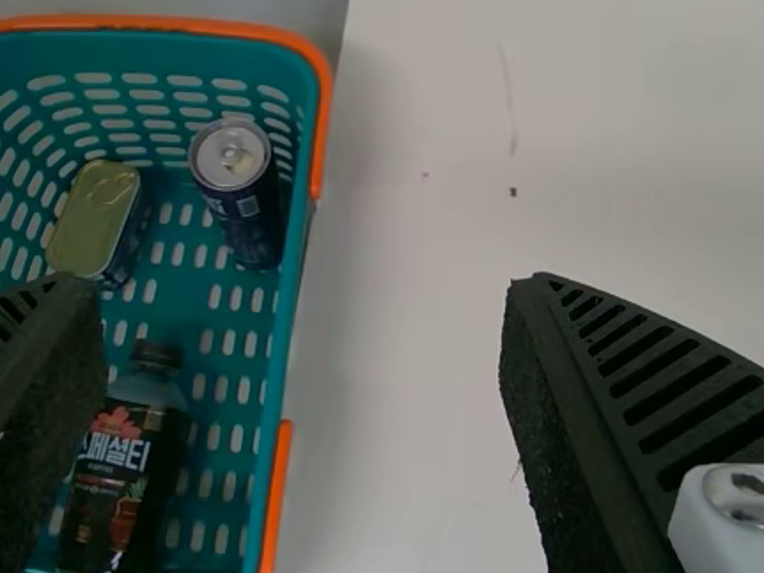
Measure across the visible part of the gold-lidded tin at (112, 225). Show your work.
True size ≈ 6.6 cm
Opposite edges: (63, 207), (142, 236)
Size in pixels = √((142 − 63)² + (236 − 207)²) = 84 px
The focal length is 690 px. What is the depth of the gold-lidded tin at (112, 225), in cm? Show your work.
Depth = focal length × true size ÷ size in pixels = 690 × 6.6 ÷ 84 = 54.2 cm
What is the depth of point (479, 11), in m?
0.506
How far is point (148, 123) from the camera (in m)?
0.552
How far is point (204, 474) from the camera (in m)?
0.527
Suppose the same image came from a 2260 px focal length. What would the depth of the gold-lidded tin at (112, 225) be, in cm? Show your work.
Depth = focal length × true size ÷ size in pixels = 2260 × 6.6 ÷ 84 = 177.6 cm
